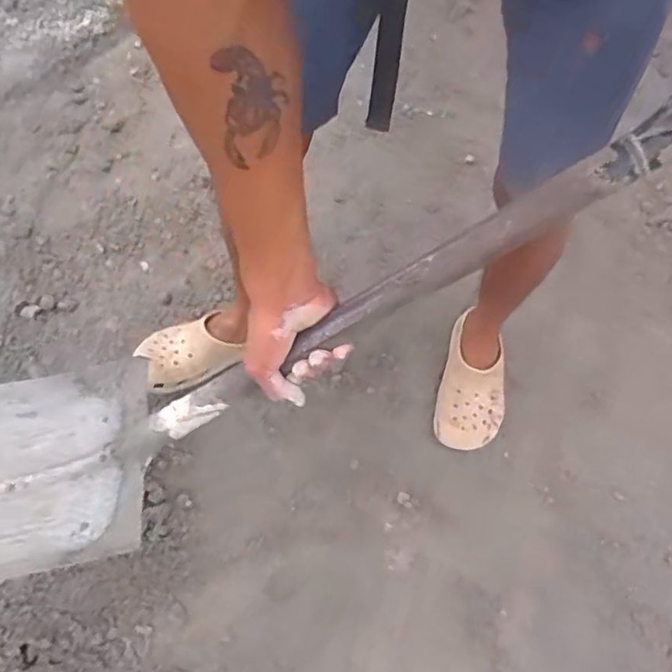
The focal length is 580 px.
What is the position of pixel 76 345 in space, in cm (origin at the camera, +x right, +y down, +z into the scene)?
(-50.0, 1.8, 118.1)

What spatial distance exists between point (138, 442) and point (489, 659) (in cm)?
63.0

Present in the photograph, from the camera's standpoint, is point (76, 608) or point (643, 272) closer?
point (76, 608)

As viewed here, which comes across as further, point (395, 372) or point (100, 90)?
point (100, 90)

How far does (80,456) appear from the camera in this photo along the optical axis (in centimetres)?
70.1

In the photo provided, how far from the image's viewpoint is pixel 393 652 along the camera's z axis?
0.889 meters

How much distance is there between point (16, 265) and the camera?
1.264m

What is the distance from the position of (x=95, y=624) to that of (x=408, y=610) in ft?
1.585

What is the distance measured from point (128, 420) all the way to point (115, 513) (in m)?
0.105

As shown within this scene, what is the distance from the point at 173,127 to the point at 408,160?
0.592 metres

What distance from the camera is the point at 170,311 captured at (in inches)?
46.55

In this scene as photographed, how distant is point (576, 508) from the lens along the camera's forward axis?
97.5 centimetres

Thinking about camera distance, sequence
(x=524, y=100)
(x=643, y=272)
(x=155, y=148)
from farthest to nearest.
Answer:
(x=155, y=148)
(x=643, y=272)
(x=524, y=100)

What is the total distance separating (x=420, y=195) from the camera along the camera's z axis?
1.275 meters

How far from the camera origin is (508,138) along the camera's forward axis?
0.584 m

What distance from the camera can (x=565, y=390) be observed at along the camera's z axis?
106.5cm

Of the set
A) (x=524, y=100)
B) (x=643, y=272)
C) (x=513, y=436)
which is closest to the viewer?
(x=524, y=100)

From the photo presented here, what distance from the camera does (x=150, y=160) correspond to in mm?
1402

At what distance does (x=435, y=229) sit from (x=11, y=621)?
3.329ft

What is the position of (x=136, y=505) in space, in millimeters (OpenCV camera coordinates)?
(-210, 182, 642)

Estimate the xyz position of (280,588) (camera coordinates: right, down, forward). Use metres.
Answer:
(-0.085, 0.415, 0.962)

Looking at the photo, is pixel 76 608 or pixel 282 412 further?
pixel 282 412

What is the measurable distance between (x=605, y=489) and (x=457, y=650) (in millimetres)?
373
